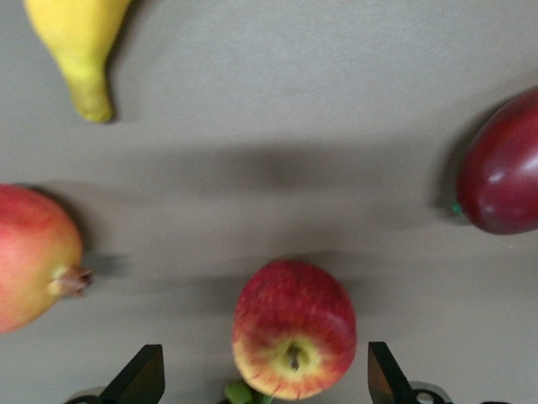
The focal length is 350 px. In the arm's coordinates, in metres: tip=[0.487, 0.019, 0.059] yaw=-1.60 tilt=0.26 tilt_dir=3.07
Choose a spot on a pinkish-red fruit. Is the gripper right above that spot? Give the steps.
Pinkish-red fruit: pixel (31, 256)
Going straight down, the gripper lands at: (269, 334)
Offset right in the image ≈ -0.117 m
Offset up in the image ≈ 0.042 m
Image right, in the arm's axes = (cos(yaw), sin(yaw)) = (cos(-1.60), sin(-1.60)) = (-0.029, -1.000)
Image up, in the arm's axes = (-sin(yaw), cos(yaw)) = (1.000, -0.029)
Move = offset right × image right + offset up × image up = -0.117 × (-0.029, -1.000) + 0.042 × (1.000, -0.029) = (0.045, 0.116) m
New position = tip + move = (0.487, 0.019) + (0.045, 0.116) = (0.532, 0.135) m
Length of the move = √(0.045² + 0.116²) = 0.124 m
Lined up (within 0.02 m)? 0.124 ≥ 0.02, so no
